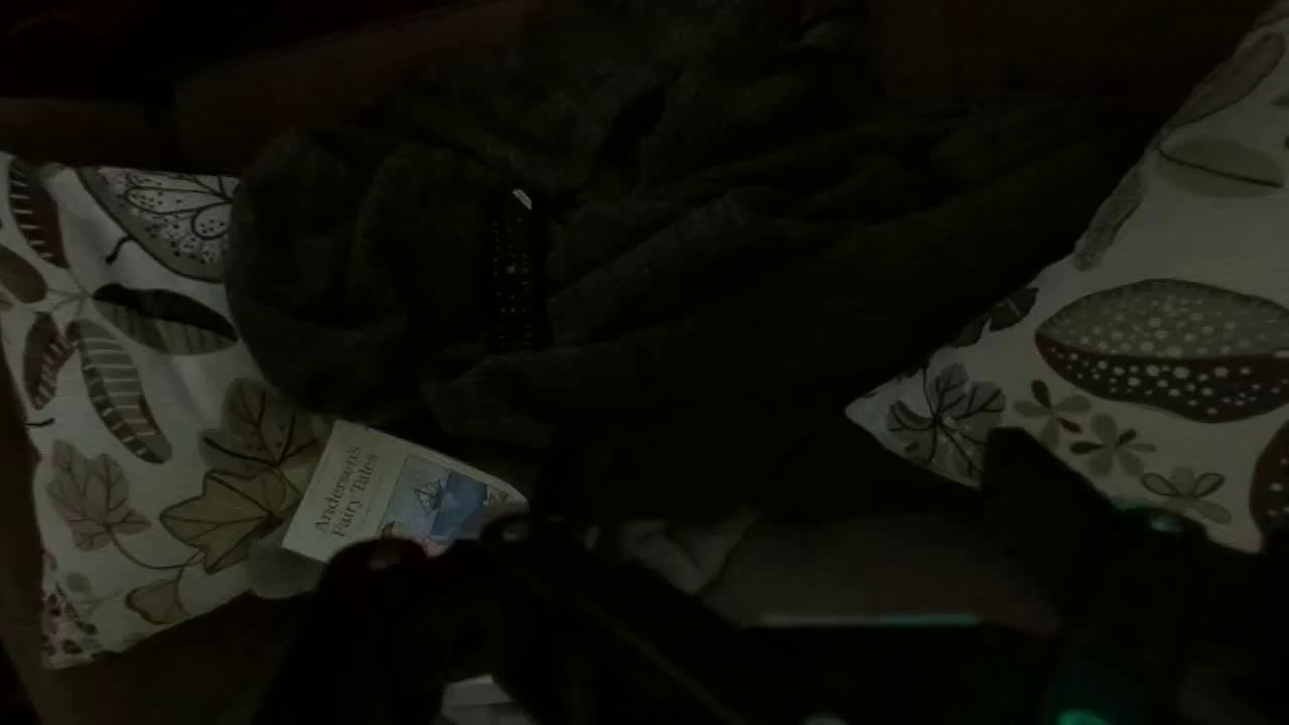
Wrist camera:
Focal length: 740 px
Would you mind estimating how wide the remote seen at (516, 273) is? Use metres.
~0.053 m
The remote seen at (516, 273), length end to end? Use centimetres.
~14.9 cm
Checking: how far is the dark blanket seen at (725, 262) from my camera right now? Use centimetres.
~61.3 cm
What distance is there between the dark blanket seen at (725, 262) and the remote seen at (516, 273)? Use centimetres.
~19.7 cm
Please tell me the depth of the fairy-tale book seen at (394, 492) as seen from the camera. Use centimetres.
~65.9 cm
